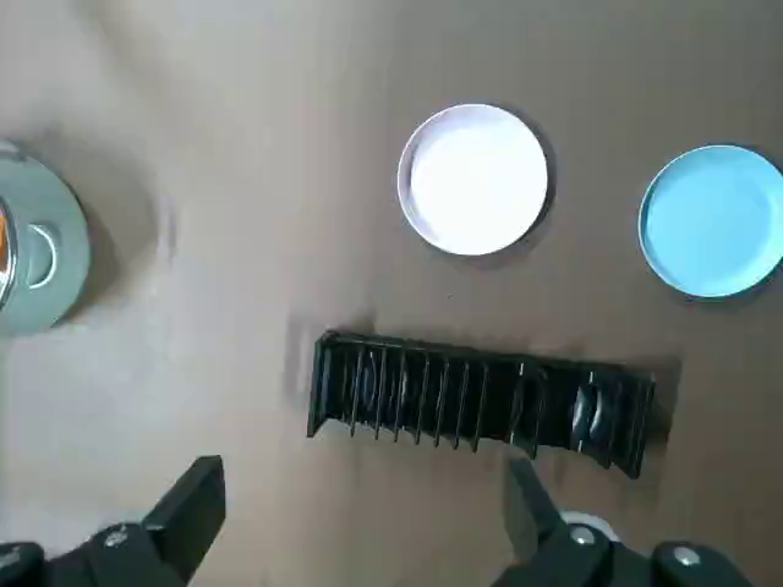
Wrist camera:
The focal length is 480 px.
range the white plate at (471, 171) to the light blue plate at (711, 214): 30.8 centimeters
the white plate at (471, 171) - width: 18.8 centimeters
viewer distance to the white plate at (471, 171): 60.3 centimeters
